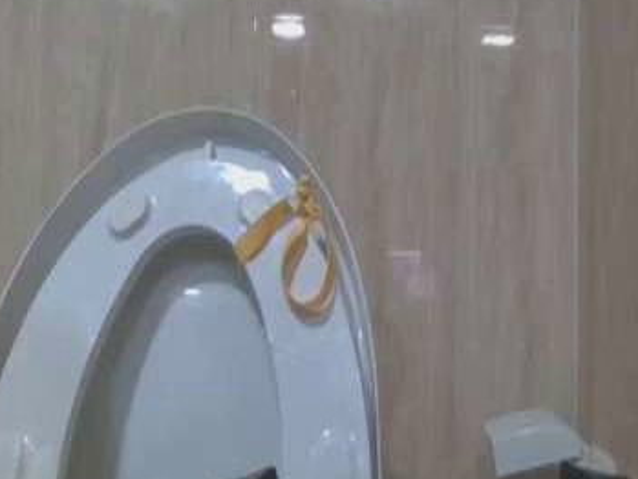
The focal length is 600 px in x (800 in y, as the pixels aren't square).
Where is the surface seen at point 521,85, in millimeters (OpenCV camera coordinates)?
(302, -172, 855)

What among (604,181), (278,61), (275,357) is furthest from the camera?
(278,61)

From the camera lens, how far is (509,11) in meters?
0.872

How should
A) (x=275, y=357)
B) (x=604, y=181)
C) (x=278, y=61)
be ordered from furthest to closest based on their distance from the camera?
(x=278, y=61) > (x=604, y=181) > (x=275, y=357)

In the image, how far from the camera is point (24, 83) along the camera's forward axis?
94.0 centimetres

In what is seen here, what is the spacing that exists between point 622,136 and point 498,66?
0.233 m

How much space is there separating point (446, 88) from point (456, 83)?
0.59 inches

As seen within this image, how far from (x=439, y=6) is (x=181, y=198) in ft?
1.545

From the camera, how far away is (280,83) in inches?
35.57

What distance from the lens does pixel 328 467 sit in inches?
20.29

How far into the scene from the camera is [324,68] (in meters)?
0.898

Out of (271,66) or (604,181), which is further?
(271,66)

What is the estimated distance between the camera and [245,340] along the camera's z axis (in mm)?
622

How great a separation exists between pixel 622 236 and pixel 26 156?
83.0 centimetres

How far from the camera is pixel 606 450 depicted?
2.222 ft

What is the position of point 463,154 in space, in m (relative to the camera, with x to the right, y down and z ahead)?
(0.214, -0.094, 0.855)

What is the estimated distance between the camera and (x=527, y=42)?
33.95 inches

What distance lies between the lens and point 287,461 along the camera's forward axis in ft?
1.723

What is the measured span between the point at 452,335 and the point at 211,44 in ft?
1.574

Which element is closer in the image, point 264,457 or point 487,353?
point 264,457

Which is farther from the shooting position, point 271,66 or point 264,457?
point 271,66

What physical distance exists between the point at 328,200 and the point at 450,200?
1.001 feet

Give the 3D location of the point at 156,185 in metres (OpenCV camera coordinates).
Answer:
(-0.164, -0.040, 0.639)
